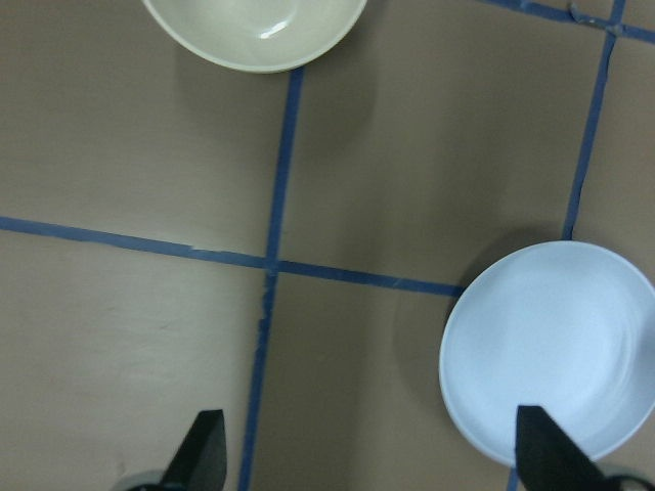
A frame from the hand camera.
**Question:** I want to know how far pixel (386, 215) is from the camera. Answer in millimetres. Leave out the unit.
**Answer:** 420

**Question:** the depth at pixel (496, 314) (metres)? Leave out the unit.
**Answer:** 0.431

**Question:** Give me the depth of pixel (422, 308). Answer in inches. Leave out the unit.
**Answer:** 17.1

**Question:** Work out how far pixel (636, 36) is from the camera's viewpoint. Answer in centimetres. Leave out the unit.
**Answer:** 40.5

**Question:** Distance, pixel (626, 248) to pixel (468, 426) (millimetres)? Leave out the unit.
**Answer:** 218

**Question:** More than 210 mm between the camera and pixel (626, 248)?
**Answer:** Yes.

